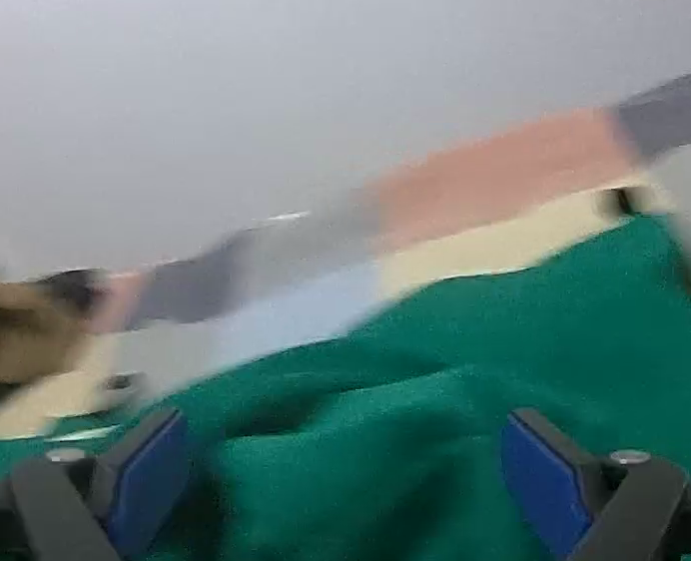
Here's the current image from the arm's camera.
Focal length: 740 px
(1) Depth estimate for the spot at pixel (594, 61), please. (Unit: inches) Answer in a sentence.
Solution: The distance between the lens and the spot at pixel (594, 61) is 64.3 in.
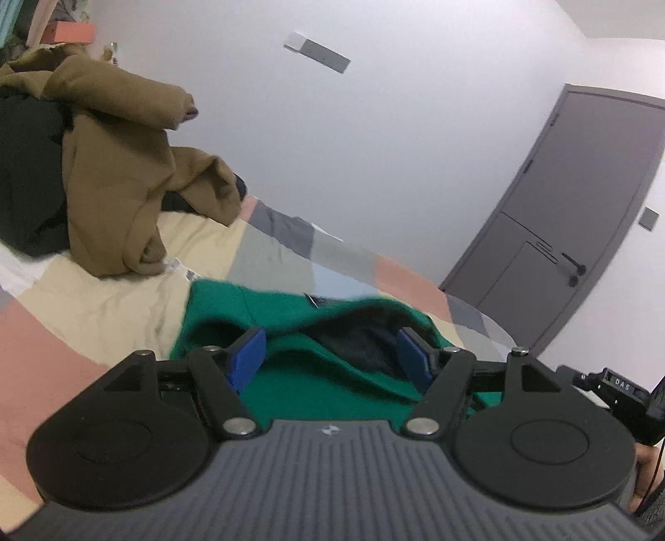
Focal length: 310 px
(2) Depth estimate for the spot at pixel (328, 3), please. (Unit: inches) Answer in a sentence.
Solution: The distance between the lens and the spot at pixel (328, 3) is 50.1 in.
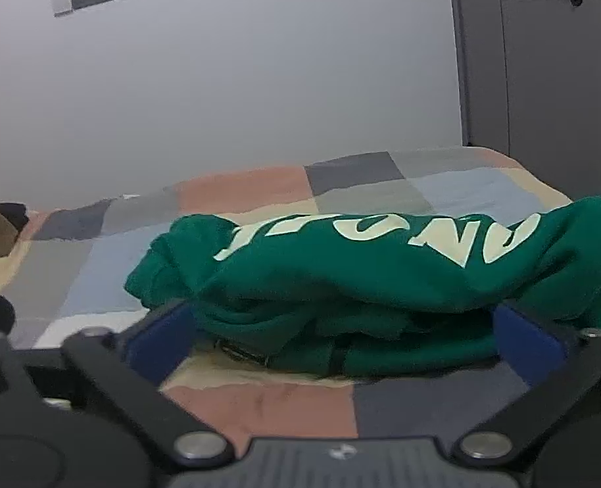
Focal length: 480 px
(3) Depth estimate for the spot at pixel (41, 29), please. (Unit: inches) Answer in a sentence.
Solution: The distance between the lens and the spot at pixel (41, 29) is 66.6 in.
